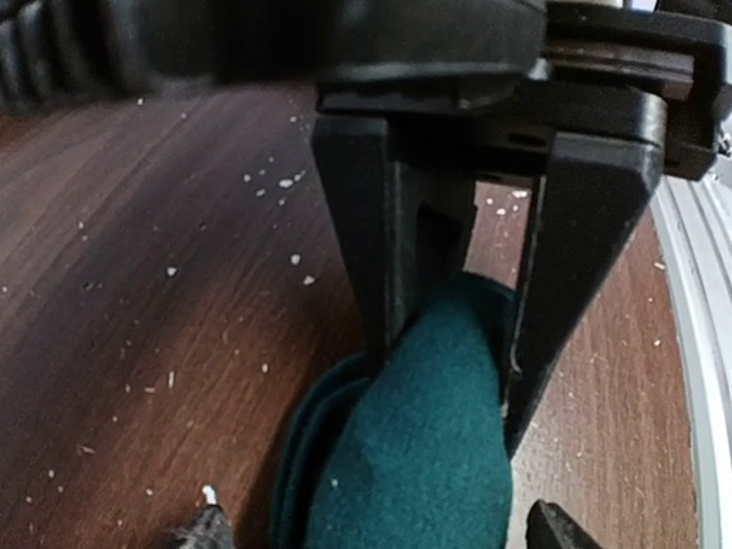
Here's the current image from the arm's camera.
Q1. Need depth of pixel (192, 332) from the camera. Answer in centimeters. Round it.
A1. 13

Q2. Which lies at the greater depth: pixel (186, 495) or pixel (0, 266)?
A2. pixel (0, 266)

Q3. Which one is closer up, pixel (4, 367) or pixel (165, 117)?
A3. pixel (4, 367)

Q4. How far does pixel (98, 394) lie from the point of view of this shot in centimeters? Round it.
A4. 11

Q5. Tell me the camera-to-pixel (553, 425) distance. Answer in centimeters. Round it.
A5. 14

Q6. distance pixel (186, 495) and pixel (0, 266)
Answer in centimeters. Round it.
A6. 10

